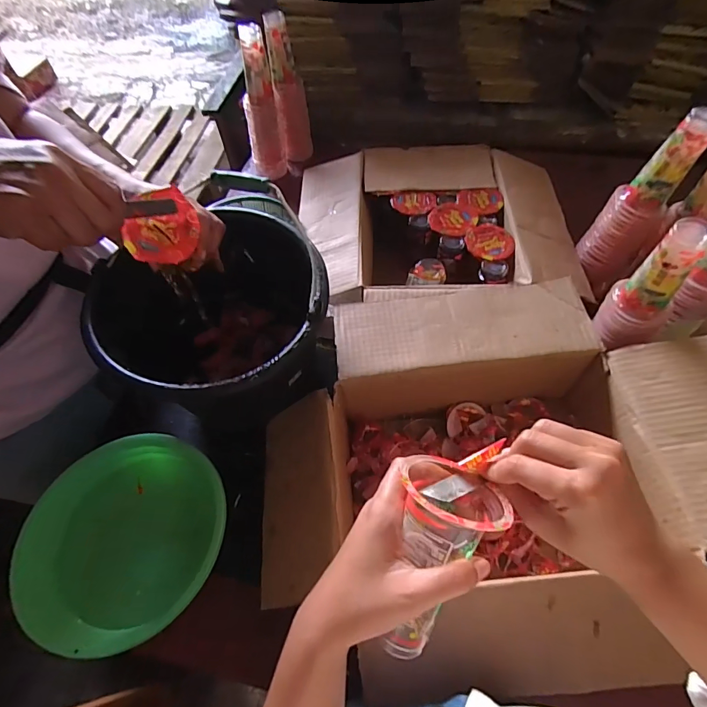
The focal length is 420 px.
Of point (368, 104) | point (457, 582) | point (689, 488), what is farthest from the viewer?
point (368, 104)

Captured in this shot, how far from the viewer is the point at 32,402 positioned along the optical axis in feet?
1.708

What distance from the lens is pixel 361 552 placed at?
0.258 meters

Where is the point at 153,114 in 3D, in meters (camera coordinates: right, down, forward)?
(-1.104, -1.322, 2.313)

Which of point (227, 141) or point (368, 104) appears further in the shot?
point (227, 141)

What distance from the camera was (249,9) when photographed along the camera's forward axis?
0.867m

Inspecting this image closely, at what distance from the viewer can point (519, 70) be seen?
895mm

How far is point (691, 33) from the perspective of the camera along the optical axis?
823mm

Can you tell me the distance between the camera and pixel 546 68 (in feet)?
2.906

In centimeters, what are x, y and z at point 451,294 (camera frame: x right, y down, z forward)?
(13.6, -8.1, 57.5)

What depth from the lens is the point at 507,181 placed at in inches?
28.12

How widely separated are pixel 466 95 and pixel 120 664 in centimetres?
154.9

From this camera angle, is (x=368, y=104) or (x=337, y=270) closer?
(x=337, y=270)

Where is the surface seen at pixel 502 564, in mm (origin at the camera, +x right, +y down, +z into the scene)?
(175, 247, 485)

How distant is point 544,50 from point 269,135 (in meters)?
0.596

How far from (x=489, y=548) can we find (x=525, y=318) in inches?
11.45

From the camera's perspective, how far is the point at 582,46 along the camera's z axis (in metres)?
0.850

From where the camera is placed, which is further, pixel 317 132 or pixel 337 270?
pixel 317 132

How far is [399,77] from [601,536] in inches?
40.25

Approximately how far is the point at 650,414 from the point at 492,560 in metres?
0.245

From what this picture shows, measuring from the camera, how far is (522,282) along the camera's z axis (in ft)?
1.960

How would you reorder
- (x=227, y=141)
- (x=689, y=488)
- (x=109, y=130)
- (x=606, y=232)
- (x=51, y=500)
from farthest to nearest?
(x=109, y=130) → (x=227, y=141) → (x=606, y=232) → (x=51, y=500) → (x=689, y=488)

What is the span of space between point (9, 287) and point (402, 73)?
88.7 cm
